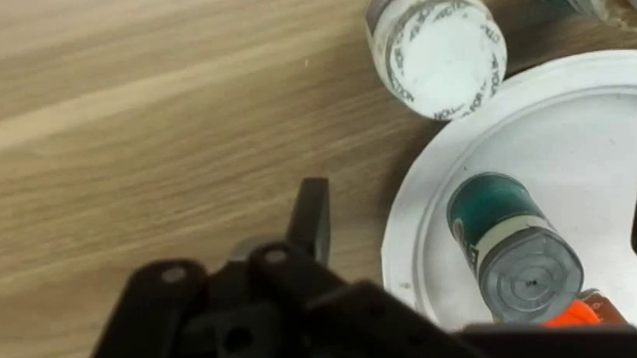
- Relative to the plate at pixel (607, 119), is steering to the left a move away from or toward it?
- away from
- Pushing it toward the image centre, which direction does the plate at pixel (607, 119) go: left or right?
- left
